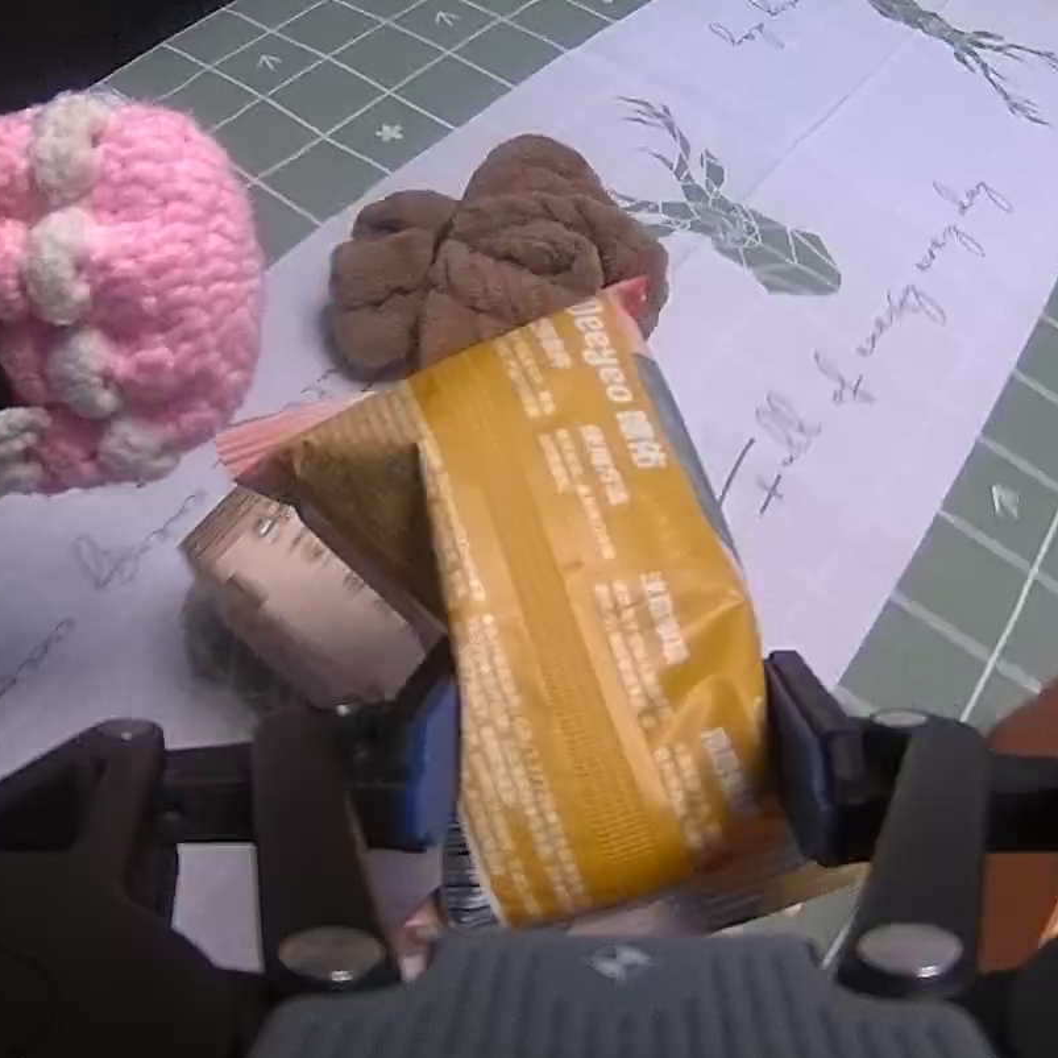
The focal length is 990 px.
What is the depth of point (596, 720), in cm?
12.3
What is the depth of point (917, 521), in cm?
38.6
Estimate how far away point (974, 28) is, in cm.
61.9
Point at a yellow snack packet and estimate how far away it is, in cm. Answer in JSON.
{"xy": [586, 602], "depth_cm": 12.9}
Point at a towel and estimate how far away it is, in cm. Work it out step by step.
Position in the image: (481, 266)
Opposite edges: (328, 282), (639, 223)
Size in pixels = √((639 − 328)² + (282 − 223)²) = 317 px
Real size ≈ 12.1 cm
Distance from the camera = focal length × real size ÷ size in pixels = 990 × 12.1 ÷ 317 = 37.8 cm
